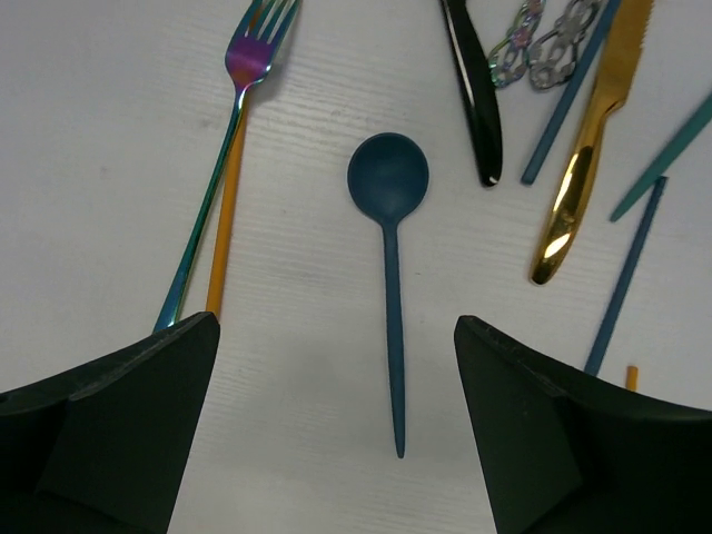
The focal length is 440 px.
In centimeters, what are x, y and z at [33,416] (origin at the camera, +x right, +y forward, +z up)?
(-4.8, 6.5, -2.2)

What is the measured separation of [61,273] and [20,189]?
0.160 feet

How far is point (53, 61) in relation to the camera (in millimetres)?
223

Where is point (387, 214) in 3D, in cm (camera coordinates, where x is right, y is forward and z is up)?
(1.8, 22.0, 3.0)

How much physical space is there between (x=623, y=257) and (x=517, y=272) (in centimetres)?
5.9

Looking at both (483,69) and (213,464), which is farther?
(213,464)

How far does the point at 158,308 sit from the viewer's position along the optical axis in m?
0.236

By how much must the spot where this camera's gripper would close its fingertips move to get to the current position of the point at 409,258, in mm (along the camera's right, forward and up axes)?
(37, 84, 25)

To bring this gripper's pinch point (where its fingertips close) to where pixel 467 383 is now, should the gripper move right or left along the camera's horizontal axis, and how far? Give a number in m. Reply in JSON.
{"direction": "right", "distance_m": 0.042}

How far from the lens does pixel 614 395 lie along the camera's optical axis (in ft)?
0.256

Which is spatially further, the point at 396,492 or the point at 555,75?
the point at 396,492

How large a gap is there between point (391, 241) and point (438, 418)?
0.103 m

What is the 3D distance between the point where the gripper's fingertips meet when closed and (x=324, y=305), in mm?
87

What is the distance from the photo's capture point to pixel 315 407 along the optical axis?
242 millimetres

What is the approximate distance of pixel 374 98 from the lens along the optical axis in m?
0.225

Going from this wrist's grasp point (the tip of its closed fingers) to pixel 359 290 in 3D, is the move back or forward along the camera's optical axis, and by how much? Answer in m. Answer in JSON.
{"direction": "forward", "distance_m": 0.086}

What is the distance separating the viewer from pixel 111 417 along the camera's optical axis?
0.280ft

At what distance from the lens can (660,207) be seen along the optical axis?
0.232 m

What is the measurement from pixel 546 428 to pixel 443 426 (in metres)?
0.173

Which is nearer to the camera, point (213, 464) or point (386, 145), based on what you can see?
point (386, 145)

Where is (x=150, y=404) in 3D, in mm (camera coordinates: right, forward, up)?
(-47, 101, -31)

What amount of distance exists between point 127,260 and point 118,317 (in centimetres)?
3.2

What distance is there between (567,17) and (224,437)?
290 mm

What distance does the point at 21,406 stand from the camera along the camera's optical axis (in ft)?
0.228

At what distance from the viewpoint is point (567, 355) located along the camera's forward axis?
0.785ft
